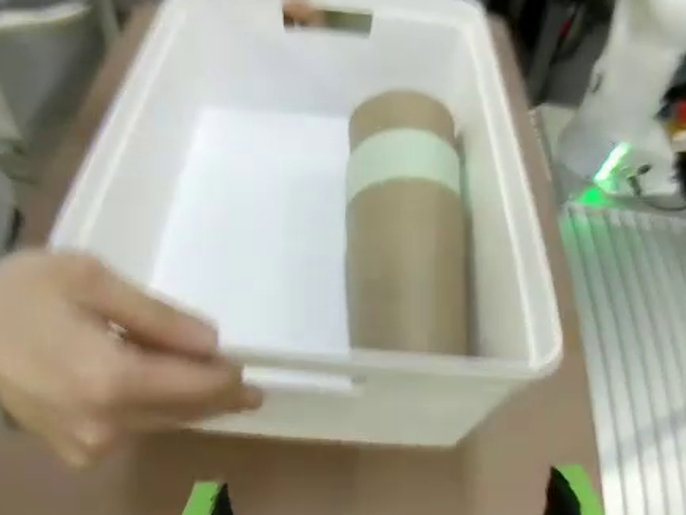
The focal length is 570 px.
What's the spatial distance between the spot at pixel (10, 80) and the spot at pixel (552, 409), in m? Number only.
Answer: 2.092
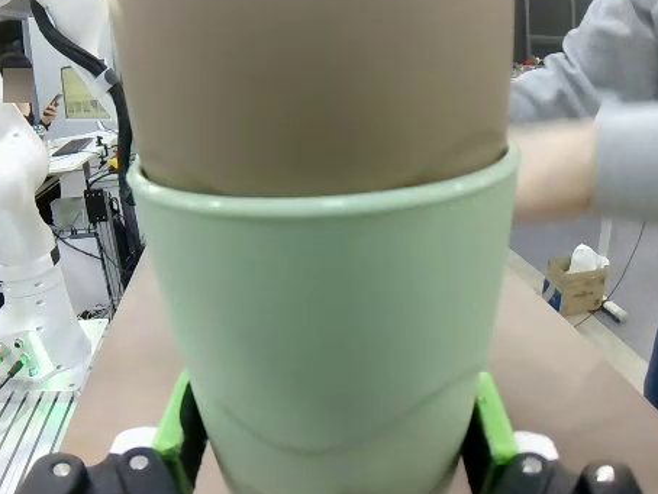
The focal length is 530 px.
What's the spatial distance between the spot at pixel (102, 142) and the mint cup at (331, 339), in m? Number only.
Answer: 2.978
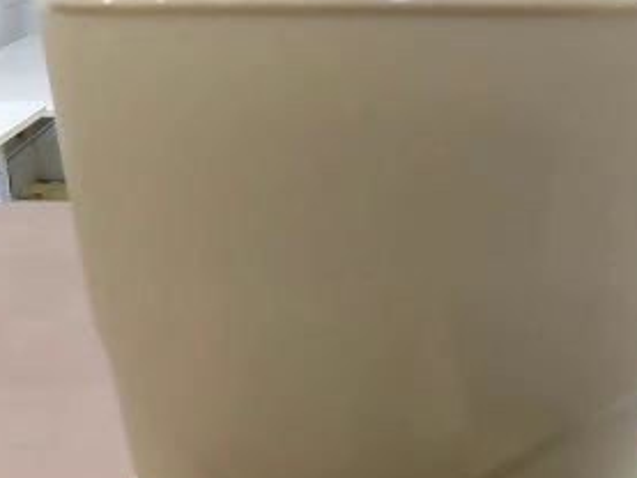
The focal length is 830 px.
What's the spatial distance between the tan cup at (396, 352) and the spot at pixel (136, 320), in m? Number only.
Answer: 0.027
